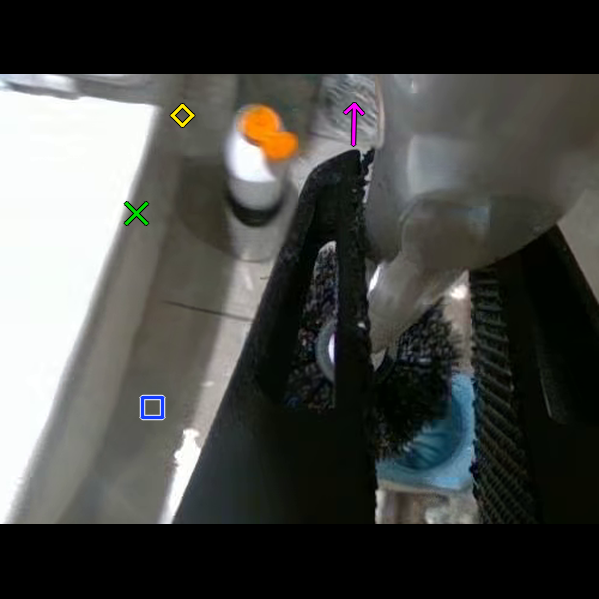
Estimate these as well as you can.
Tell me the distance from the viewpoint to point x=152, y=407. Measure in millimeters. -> 849 millimetres
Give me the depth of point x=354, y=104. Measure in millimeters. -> 958 millimetres
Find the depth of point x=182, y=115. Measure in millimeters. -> 931 millimetres
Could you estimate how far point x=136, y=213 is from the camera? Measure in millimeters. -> 483 millimetres
